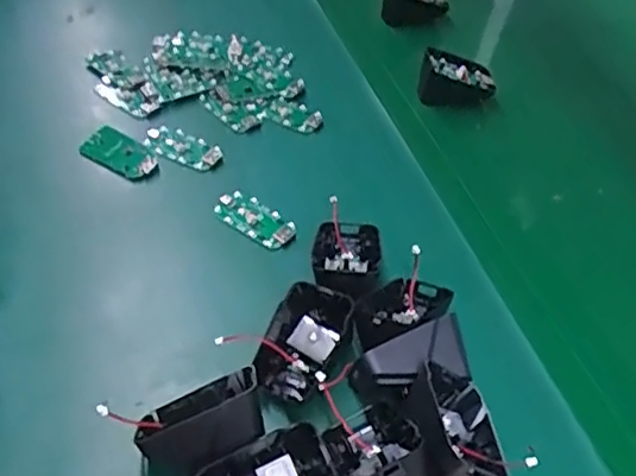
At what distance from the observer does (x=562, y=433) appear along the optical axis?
0.435m

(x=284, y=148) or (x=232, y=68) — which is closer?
(x=284, y=148)

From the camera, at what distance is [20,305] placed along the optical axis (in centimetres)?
45.0

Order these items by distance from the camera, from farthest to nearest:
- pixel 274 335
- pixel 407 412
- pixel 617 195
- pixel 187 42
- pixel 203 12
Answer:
pixel 203 12, pixel 187 42, pixel 617 195, pixel 274 335, pixel 407 412

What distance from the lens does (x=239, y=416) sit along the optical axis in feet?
1.207

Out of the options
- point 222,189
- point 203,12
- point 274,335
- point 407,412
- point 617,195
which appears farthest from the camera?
point 203,12

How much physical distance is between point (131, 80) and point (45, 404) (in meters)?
0.333

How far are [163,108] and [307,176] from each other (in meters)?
0.151

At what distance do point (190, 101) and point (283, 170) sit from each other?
0.122m

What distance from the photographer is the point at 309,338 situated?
42.7 cm

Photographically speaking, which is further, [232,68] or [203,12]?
[203,12]

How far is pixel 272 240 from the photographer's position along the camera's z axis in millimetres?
501

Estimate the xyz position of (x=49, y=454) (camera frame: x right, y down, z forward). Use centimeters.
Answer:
(-14.6, 11.8, 38.3)

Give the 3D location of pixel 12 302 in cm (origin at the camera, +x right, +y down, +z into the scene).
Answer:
(-19.5, 4.1, 45.0)

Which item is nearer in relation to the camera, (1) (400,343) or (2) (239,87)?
(1) (400,343)

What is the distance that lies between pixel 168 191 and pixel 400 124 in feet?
0.708

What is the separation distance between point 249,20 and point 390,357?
2.070ft

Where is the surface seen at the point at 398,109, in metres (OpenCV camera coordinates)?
(0.073, -0.117, 0.639)

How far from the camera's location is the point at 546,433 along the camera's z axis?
430mm

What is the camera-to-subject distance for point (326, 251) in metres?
0.487

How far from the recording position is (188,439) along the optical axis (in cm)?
36.8

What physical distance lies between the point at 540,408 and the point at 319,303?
0.524 ft

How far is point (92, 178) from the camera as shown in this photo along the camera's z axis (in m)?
0.560
